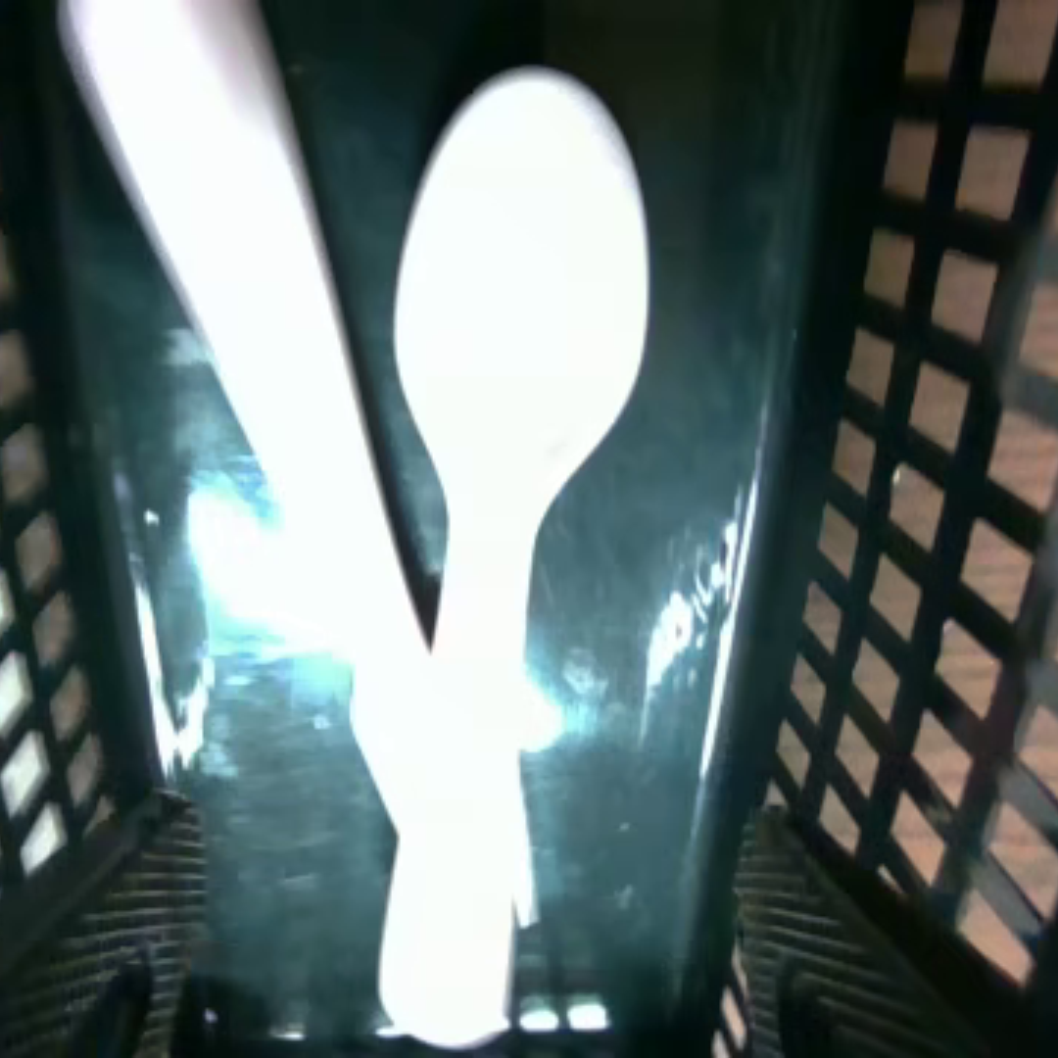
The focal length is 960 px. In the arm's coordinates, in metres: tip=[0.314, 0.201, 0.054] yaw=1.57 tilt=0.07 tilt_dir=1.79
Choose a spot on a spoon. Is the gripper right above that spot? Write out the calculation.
Spoon: at (521, 295)
Going straight down, the gripper lands at: (440, 613)
Error right in the image ≈ 0.010 m
Error up in the image ≈ 0.049 m
Image right, in the arm's axes = (cos(yaw), sin(yaw)) = (cos(1.57), sin(1.57)) = (0.001, 1.000)
Image up, in the arm's axes = (-sin(yaw), cos(yaw)) = (-1.000, 0.001)
Move = error right × image right + error up × image up = 0.010 × (0.001, 1.000) + 0.049 × (-1.000, 0.001) = (-0.049, 0.010) m
Target = tip + move = (0.314, 0.201) + (-0.049, 0.010) = (0.265, 0.211) m
Length of the move = √((-0.049)² + 0.010²) = 0.050 m
Lined up (within 0.02 m)? 0.050 ≥ 0.02, so no
